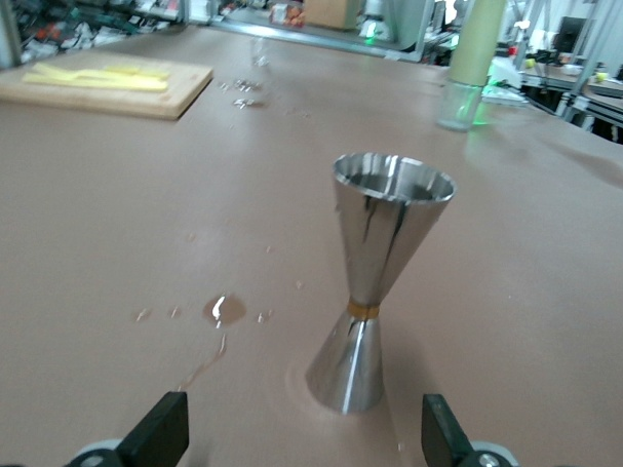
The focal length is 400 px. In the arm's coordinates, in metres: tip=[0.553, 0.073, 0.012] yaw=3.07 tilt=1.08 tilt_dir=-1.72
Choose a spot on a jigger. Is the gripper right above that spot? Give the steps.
Jigger: pixel (383, 236)
Where the gripper would land: (301, 435)
Offset right in the image ≈ 0.020 m
Offset up in the image ≈ 0.019 m
Image right, in the arm's axes = (cos(yaw), sin(yaw)) = (cos(3.07), sin(3.07)) = (-0.997, 0.072)
Image up, in the arm's axes = (-sin(yaw), cos(yaw)) = (-0.072, -0.997)
Move = offset right × image right + offset up × image up = 0.020 × (-0.997, 0.072) + 0.019 × (-0.072, -0.997) = (-0.021, -0.018) m
Target = tip + move = (0.553, 0.073) + (-0.021, -0.018) = (0.532, 0.055) m
Length of the move = √((-0.021)² + (-0.018)²) = 0.028 m
Lined up (within 0.02 m)? 0.028 ≥ 0.02, so no
